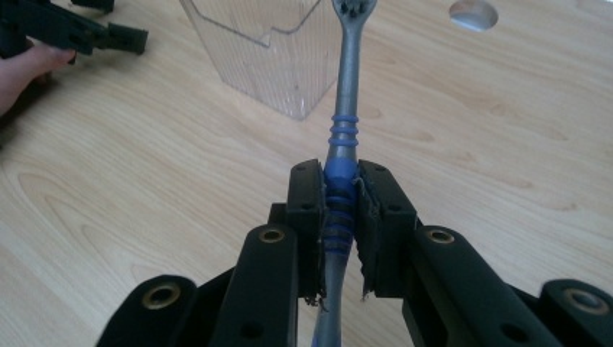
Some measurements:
- In this photo, does the grey toothbrush at (x=344, y=87) lie less than 6.6 cm from the point the shot was taken from?
- nope
- Verify: the point at (x=434, y=74) has smaller depth from the camera than the point at (x=479, y=174).
- nope
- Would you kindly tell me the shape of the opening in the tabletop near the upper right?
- The opening looks round.
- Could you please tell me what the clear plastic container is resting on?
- The wood-grain table.
- Camera distance of the point at (x=112, y=214), in centimeters?
- Approximately 26.1 cm.
- closer to camera: the point at (x=109, y=260) or the point at (x=51, y=145)?
- It's the point at (x=109, y=260).
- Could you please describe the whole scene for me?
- A black two-fingered gripper is holding a grey and blue toothbrush above a light wood-grain table. A clear plastic container stands behind it, and part of another black device with a hand on it is visible at the upper left.
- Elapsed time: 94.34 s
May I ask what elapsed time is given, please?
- 94.34 s
